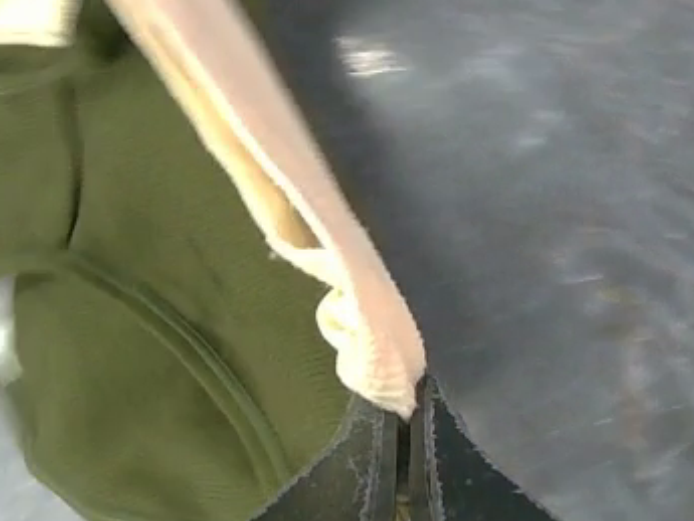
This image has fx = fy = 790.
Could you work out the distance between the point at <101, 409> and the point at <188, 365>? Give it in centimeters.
Roughly 3.2 cm.

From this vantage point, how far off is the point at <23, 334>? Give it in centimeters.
Estimated at 27.3 cm.

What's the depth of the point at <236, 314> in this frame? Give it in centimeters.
Depth: 25.5 cm.

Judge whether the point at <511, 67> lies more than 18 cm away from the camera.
Yes

